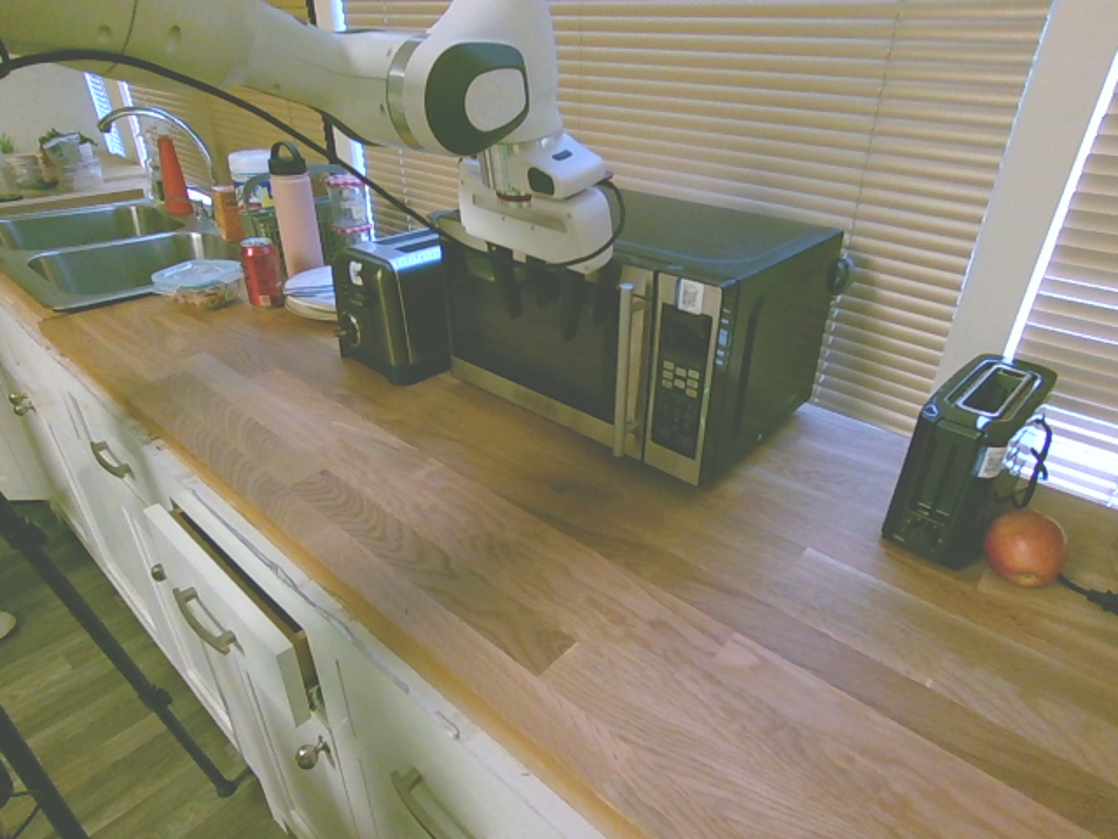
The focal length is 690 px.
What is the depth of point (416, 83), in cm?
54.0
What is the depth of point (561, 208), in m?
0.647
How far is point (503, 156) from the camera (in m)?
0.645
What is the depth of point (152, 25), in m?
0.365
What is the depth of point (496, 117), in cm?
57.0
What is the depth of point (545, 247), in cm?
70.4
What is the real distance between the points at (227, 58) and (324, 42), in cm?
18.8
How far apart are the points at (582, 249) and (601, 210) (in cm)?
4.0
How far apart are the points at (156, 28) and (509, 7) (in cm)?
29.6
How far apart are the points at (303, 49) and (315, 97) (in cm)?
3.7
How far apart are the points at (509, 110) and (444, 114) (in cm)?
6.1
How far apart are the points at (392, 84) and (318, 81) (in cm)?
6.8
